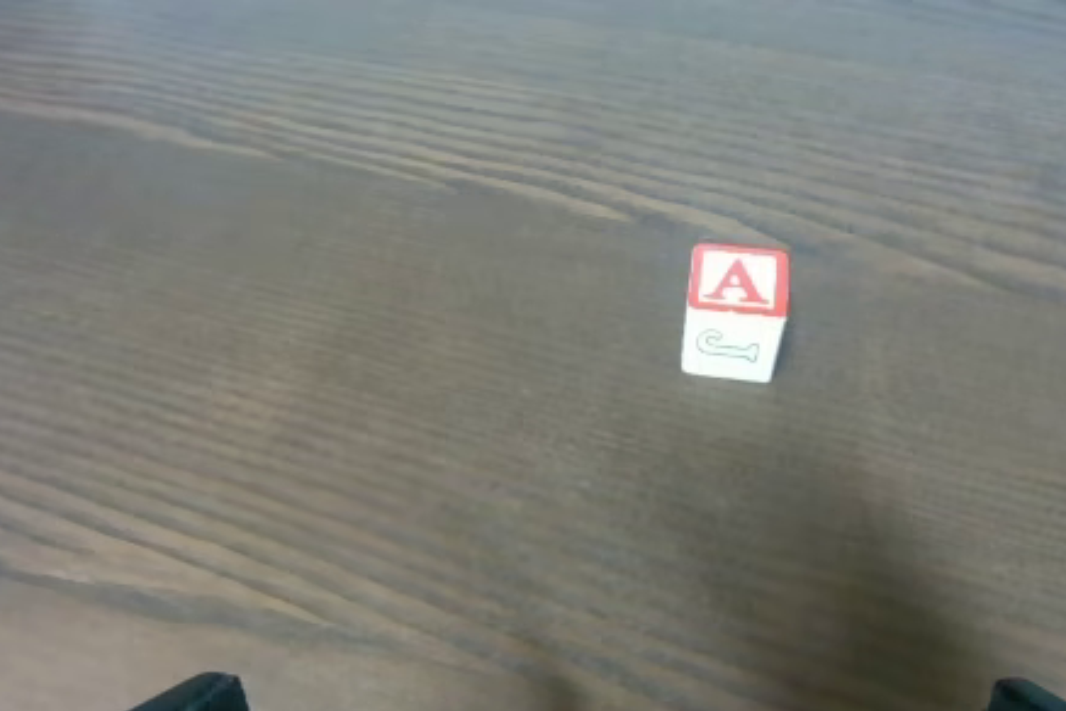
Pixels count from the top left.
1. how wide would u say the block near 738,281 is
Measure in inches.
1 inch
2. How far does the camera sit from the block near 738,281? Measure in inches.
10 inches
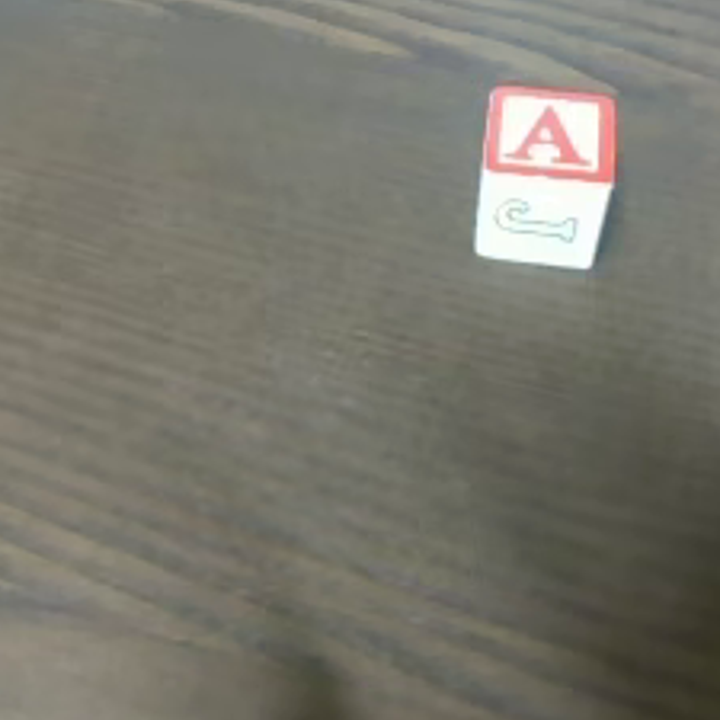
3. How far does the camera sit from the block near 548,148? Measure in inches.
9 inches
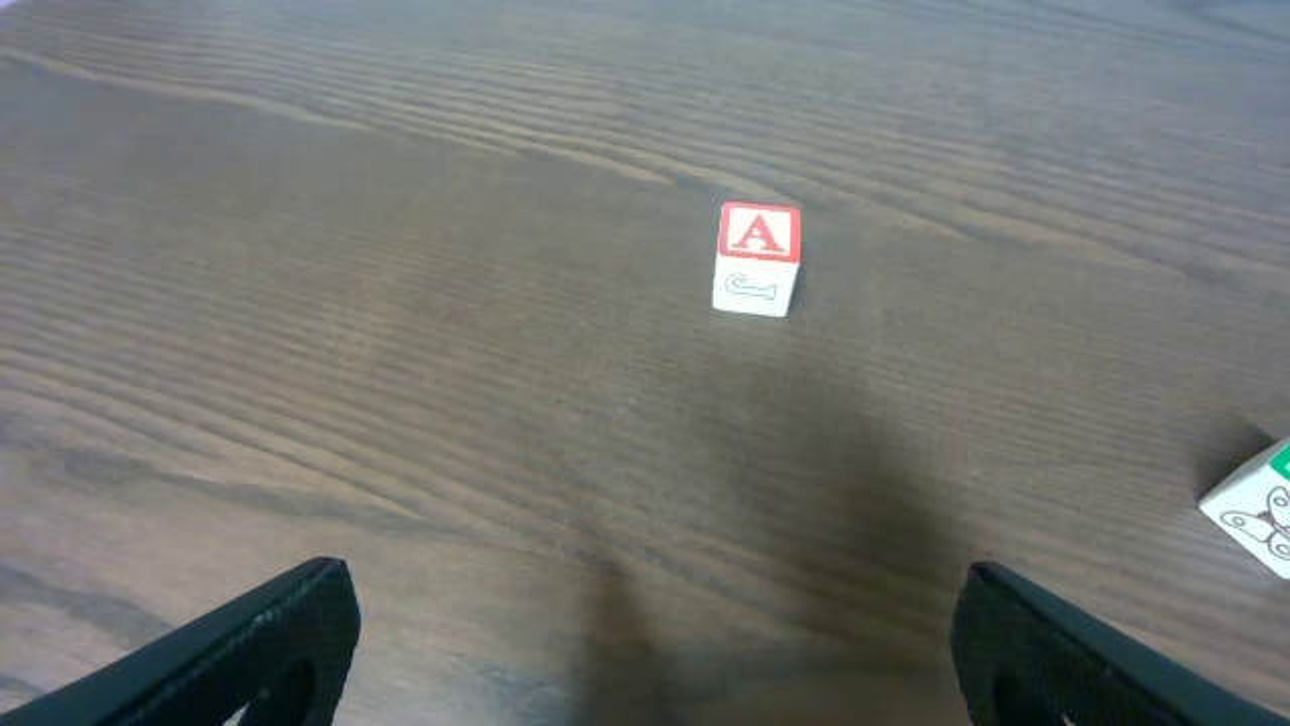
4. How far does the camera sit from the block near 758,240? Measure in inches.
9 inches
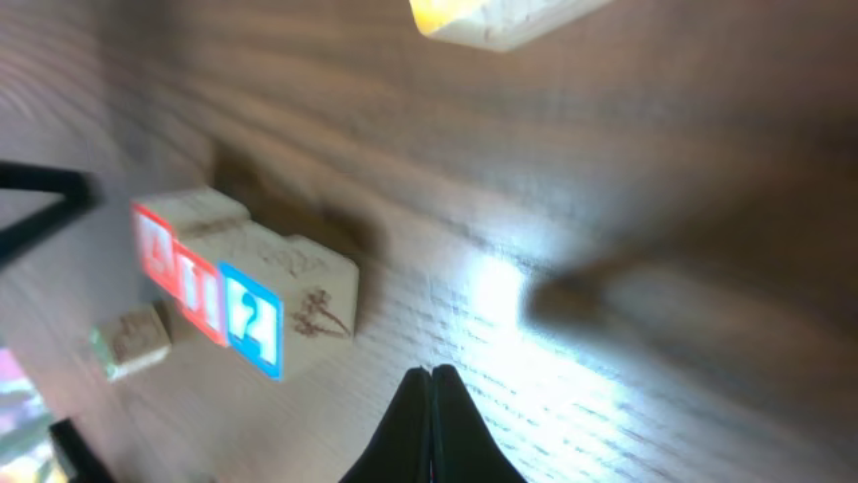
5. How far does the camera sit from the wooden block near 287,297? Measure in inches.
5 inches
